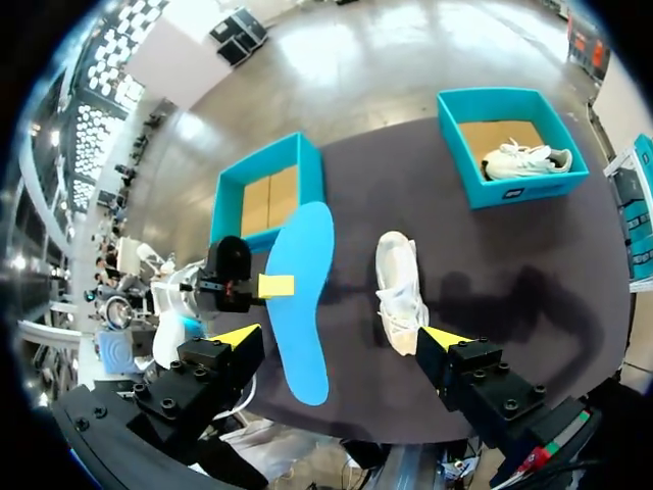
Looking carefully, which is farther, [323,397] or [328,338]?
[328,338]

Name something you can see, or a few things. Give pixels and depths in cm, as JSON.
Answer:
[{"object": "shoe", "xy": [398, 290], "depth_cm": 36.6}, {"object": "insole", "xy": [306, 297], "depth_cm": 22.3}]

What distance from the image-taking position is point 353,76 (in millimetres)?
1779

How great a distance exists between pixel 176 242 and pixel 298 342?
337.2cm

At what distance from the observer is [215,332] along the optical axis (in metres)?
0.755

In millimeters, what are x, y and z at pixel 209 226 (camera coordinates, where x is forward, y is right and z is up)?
(2179, -1543, 294)

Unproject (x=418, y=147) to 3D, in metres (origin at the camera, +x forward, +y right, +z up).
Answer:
(0.553, 0.230, 0.306)

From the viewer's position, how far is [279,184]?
72.1cm

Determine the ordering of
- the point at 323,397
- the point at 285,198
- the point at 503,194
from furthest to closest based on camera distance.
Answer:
the point at 285,198 > the point at 503,194 > the point at 323,397

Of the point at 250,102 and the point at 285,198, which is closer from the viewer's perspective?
the point at 285,198

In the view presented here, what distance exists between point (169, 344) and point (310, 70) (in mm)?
3135

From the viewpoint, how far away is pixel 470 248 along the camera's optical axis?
0.461 m

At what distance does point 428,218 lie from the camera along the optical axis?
1.689ft

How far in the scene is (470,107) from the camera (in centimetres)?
43.4

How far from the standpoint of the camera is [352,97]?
1.714 m

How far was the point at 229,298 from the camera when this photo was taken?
0.816ft

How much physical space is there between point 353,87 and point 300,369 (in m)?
2.378

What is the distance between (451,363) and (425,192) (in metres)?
0.531
